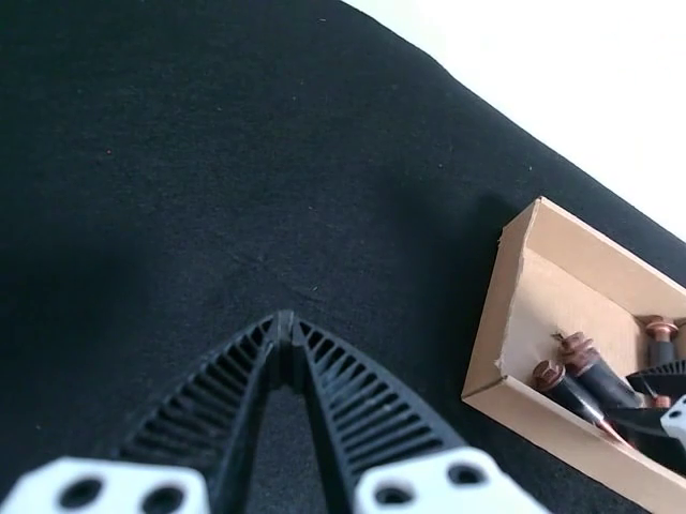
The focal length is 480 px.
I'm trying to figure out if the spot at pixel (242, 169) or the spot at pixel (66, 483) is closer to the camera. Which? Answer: the spot at pixel (66, 483)
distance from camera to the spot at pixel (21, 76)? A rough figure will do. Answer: 30 centimeters
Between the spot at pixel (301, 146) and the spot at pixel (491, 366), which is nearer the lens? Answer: the spot at pixel (491, 366)
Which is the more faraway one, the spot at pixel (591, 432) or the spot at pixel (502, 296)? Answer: the spot at pixel (502, 296)
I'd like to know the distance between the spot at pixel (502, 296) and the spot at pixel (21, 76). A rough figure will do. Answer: 33 centimeters
